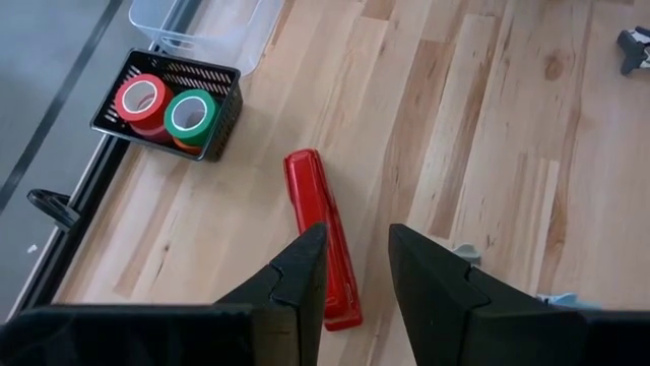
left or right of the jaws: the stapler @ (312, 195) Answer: Left
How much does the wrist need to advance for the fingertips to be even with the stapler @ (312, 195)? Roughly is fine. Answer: 8 inches
